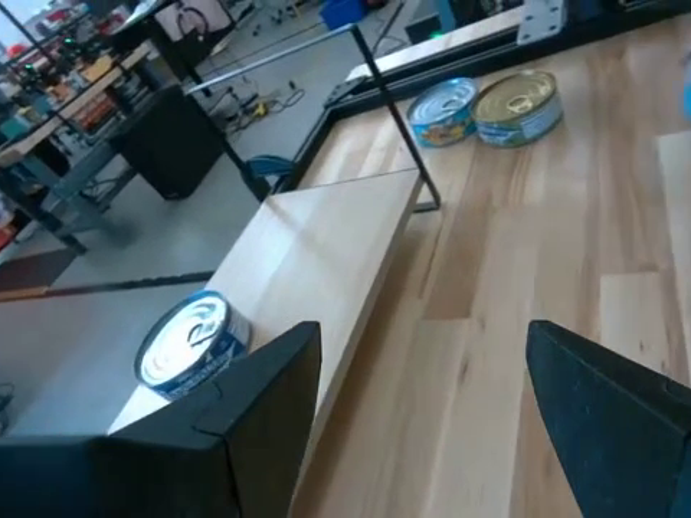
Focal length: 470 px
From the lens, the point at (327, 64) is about 394 cm away.
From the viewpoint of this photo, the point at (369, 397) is 33 cm away.
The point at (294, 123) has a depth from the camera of 339 cm.
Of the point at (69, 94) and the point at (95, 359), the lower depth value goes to the point at (95, 359).
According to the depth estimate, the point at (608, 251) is 31 cm from the camera.
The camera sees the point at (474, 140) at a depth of 49 cm.
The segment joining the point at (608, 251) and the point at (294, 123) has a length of 327 cm.
